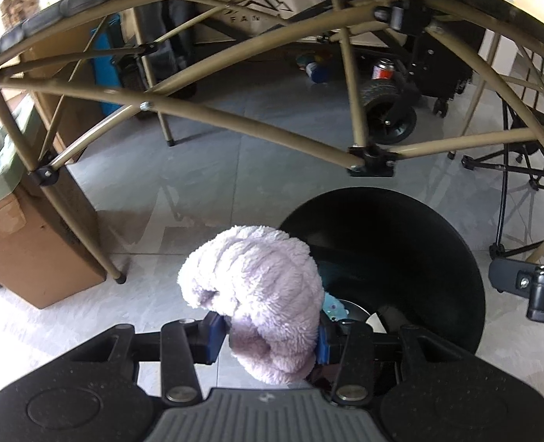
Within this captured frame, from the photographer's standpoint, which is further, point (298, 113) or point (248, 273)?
point (298, 113)

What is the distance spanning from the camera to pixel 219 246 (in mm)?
120

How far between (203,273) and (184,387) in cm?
6.1

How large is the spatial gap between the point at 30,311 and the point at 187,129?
26.09 inches

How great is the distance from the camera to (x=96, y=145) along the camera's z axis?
811mm

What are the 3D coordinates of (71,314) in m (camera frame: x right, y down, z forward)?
(-0.421, 0.189, 0.483)

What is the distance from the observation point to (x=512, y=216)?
24.24 inches

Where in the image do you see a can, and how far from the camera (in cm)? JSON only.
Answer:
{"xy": [383, 69], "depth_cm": 74.6}

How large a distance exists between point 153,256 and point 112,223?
161 mm

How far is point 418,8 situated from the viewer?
0.452 ft

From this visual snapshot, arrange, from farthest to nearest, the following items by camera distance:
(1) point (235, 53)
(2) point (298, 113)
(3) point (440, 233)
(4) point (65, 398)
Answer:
(2) point (298, 113) → (3) point (440, 233) → (1) point (235, 53) → (4) point (65, 398)

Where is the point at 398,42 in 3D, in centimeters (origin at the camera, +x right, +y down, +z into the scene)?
(30.8, -44.2, 56.9)

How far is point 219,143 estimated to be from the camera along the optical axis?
774 mm

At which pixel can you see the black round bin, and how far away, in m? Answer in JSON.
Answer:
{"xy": [407, 242], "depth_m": 0.324}

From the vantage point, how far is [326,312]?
451mm

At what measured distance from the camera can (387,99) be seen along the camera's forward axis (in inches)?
25.76

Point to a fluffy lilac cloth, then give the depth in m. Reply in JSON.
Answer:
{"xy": [258, 285], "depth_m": 0.107}

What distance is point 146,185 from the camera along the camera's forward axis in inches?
27.08

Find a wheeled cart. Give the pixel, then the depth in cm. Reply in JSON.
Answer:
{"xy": [387, 109], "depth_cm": 69.0}

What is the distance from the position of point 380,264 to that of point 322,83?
2.678ft

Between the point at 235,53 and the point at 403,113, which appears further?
the point at 403,113
